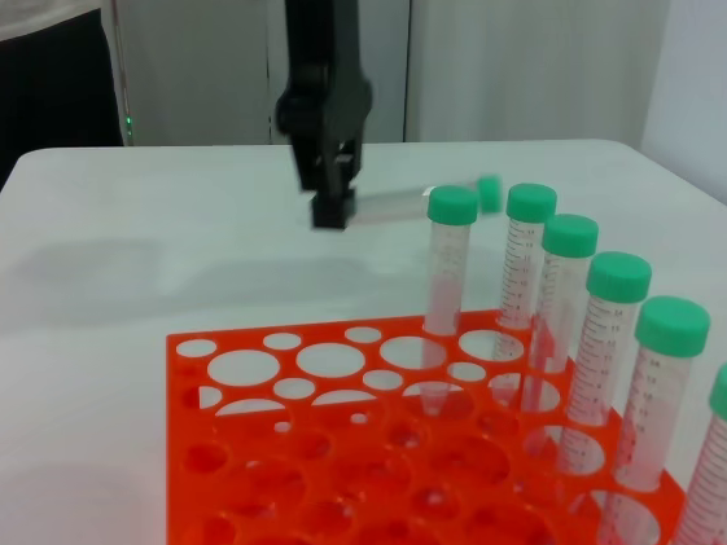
The point at 298,211 lies at roughly 65 cm from the camera.
Between the point at 680,417 and the point at 526,95, the more distant from the lens is the point at 526,95.
The z-distance from the camera to the point at 499,101 is 135 cm.
The distance between the camera and the point at 53,130 comes out to 124 cm.
From the viewpoint of this photo, the point at 608,262 is 26 cm away.
The estimated depth of the point at 175,285 from the camera is 52 cm.
The estimated distance from the point at 175,285 to the point at 298,211 is 15 cm.
